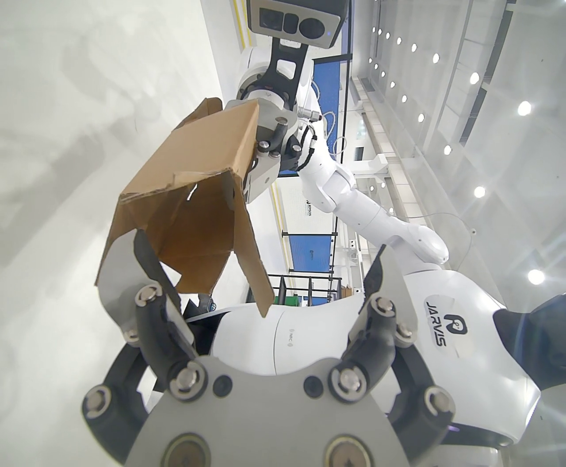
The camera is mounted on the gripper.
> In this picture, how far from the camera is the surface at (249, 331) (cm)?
52.3 cm
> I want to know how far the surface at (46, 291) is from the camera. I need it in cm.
18.5 cm
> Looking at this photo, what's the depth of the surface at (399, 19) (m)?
4.650 m
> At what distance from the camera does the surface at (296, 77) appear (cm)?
21.5 cm
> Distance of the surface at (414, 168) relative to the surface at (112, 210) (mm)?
5888 mm
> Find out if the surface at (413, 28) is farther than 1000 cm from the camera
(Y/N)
N
